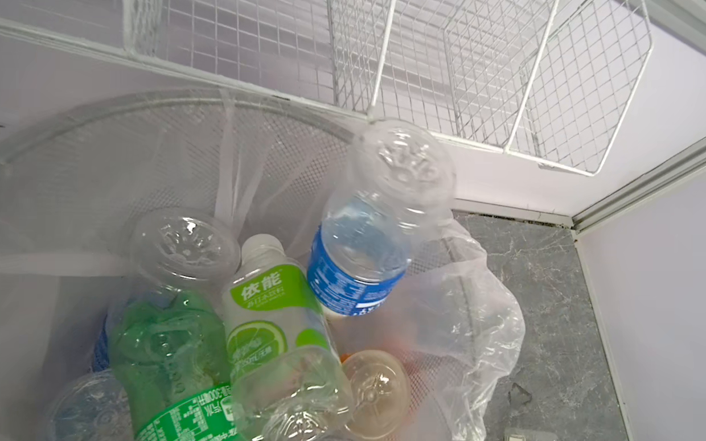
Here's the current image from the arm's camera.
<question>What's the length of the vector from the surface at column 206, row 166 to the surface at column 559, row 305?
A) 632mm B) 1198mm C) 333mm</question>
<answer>A)</answer>
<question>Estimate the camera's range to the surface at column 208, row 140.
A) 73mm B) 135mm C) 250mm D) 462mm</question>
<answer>C)</answer>
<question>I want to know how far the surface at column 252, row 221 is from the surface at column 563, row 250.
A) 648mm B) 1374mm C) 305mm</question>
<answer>A)</answer>
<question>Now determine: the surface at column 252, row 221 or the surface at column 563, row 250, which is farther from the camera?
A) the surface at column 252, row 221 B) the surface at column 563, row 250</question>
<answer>B)</answer>
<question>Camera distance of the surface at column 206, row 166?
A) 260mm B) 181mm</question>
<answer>A)</answer>
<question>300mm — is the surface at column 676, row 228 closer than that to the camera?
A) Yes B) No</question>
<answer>B)</answer>
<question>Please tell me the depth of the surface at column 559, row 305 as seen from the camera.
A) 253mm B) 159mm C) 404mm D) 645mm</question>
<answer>D)</answer>
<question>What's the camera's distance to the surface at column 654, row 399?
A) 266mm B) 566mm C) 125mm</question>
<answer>B)</answer>
